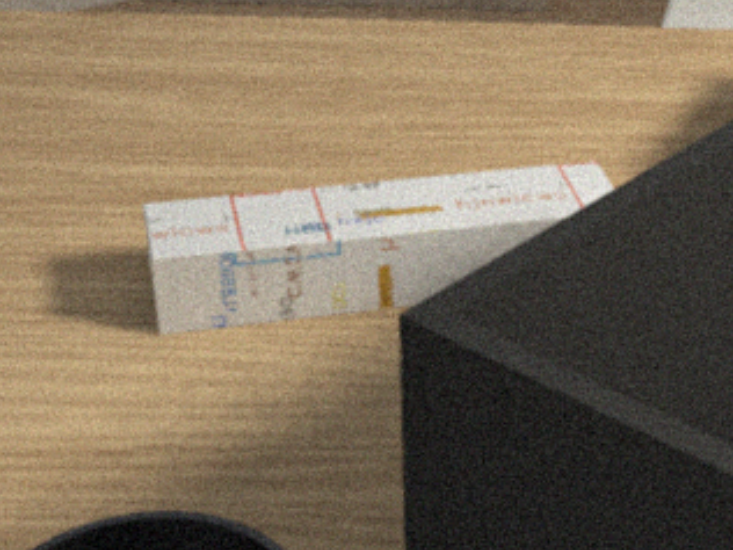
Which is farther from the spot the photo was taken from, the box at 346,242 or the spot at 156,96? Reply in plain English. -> Of the box at 346,242 and the spot at 156,96, the one sitting further away is the spot at 156,96.
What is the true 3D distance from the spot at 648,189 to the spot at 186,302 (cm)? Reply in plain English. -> The actual distance between the spot at 648,189 and the spot at 186,302 is close to 29.6 centimetres.
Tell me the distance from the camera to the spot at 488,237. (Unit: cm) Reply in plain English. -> In this image, the depth of the spot at 488,237 is roughly 72.4 centimetres.
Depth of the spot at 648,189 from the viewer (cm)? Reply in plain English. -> The z-distance from the camera to the spot at 648,189 is 46.5 centimetres.
